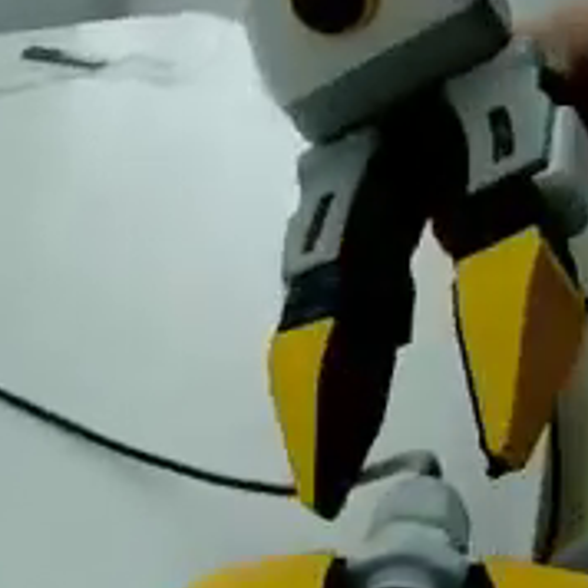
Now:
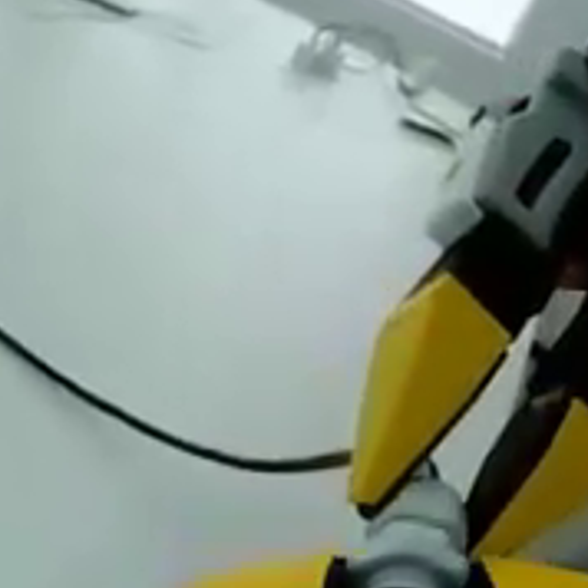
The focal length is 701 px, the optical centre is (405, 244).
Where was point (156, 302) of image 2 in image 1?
[181, 344]
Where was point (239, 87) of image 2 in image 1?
[221, 111]
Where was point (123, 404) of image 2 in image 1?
[169, 454]
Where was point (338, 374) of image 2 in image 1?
hidden
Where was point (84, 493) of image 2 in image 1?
[147, 548]
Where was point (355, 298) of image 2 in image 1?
hidden
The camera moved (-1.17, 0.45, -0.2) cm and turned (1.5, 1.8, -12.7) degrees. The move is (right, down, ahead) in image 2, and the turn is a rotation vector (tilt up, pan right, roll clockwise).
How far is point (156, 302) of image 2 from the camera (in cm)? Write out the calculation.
Same point in image 1: (181, 344)
Lens distortion: too large to triangulate
Depth by eye ~ 48.2 cm
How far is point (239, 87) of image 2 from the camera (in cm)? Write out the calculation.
Same point in image 1: (221, 111)
Lens distortion: too large to triangulate
Depth by eye ~ 107.6 cm
